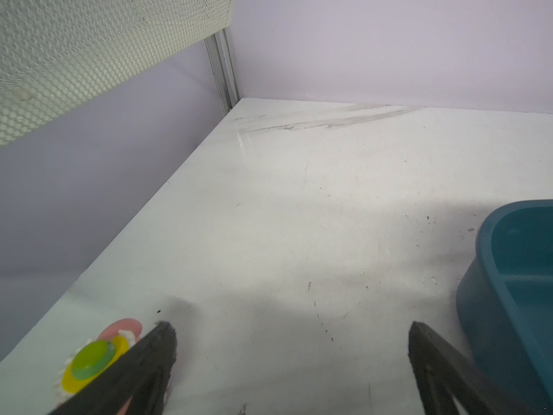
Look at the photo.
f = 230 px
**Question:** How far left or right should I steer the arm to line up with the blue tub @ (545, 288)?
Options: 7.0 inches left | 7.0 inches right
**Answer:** 7.0 inches right

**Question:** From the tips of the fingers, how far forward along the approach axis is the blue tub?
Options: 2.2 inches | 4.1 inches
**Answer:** 2.2 inches

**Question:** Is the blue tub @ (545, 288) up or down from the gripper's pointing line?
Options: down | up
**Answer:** down

